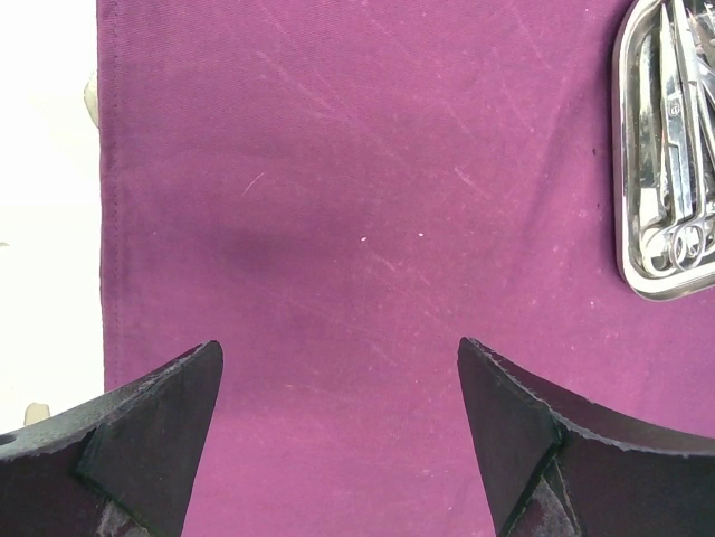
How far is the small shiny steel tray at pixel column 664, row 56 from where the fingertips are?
20.4 cm
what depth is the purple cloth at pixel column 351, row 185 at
19.6 cm
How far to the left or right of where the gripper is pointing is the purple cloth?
0.3 cm to the right
